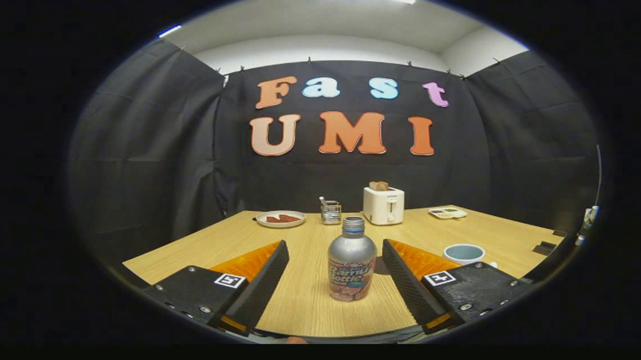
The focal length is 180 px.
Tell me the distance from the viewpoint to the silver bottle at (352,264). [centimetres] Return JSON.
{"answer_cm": 19.9}
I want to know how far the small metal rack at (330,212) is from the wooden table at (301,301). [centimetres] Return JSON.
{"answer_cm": 44.5}
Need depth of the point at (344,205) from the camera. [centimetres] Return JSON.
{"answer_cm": 83.5}
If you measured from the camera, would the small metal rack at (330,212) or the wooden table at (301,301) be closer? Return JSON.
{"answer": "wooden table"}
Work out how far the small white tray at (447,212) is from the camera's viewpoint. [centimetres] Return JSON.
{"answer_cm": 65.3}
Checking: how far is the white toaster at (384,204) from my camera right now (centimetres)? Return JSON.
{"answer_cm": 60.0}
